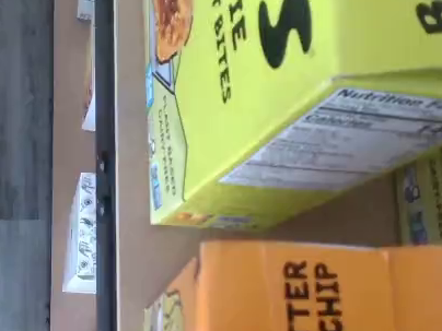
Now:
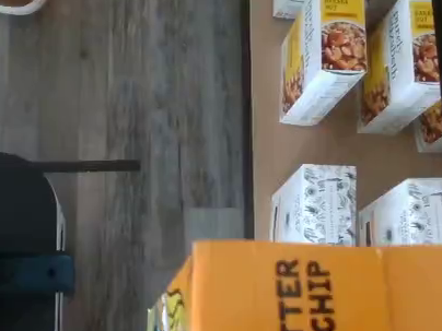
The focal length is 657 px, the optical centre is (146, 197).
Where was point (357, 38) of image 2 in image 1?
hidden
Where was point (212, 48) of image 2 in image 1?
[19, 49]
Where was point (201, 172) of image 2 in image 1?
[3, 180]
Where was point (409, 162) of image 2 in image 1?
hidden
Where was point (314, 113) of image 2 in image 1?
hidden
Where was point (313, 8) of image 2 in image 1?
hidden
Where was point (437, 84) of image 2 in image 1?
hidden
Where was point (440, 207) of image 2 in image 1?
hidden
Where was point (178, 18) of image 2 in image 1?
out of view
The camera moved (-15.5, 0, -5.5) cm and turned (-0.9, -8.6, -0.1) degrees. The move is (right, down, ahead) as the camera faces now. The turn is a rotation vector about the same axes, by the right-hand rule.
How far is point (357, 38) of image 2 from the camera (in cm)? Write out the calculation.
Same point in image 1: hidden, so can't triangulate
Estimated depth ≈ 83.1 cm
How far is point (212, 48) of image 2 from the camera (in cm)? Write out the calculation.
Same point in image 1: (19, 49)
Lens distortion: small
Without the rotation = (19, 49) rotated by (0.9, 8.6, 0.1) degrees = (119, 41)
Parallax in x = 119 - 212 = -93 px
Pixels from centre = 119 - 146 = -27 px
Depth = (focal length * move right - pixels from centre * move ahead) / parallax = (657 * (-15.5) - (-27) * (-5.5)) / (-93) = (-10183.5 - 148.5) / (-93) = -10332 / (-93) = 111.1 cm
